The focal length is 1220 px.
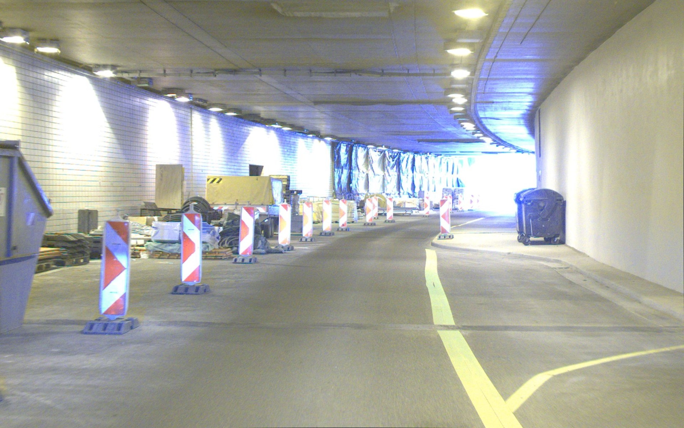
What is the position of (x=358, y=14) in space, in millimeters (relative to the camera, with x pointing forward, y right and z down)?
(20106, 306, -3187)

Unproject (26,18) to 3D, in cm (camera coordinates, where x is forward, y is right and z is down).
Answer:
(2127, -545, -331)

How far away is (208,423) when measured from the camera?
26.5ft

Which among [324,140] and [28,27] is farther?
[324,140]

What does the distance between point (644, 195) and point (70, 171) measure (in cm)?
1322

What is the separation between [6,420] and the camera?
8.09 m

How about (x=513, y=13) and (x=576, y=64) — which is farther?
(x=576, y=64)

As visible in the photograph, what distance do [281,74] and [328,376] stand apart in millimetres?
20265

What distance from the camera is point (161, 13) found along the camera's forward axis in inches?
800

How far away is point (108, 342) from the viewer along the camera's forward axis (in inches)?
483

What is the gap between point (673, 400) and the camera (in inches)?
362

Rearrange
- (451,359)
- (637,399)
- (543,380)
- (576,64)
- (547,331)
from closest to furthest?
(637,399), (543,380), (451,359), (547,331), (576,64)

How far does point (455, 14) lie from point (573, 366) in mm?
10161

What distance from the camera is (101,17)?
2079 centimetres

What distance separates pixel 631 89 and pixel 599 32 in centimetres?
118

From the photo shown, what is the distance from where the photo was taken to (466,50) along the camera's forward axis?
23675 millimetres

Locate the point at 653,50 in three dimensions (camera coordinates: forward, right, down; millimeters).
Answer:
(19940, 5118, -2588)

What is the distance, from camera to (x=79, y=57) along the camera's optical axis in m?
27.6

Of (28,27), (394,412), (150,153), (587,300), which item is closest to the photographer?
(394,412)

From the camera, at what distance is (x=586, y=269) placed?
2382 centimetres

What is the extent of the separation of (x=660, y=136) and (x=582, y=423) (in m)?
11.8

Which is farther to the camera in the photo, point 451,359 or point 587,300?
point 587,300

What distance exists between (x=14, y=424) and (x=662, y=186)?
13290 mm
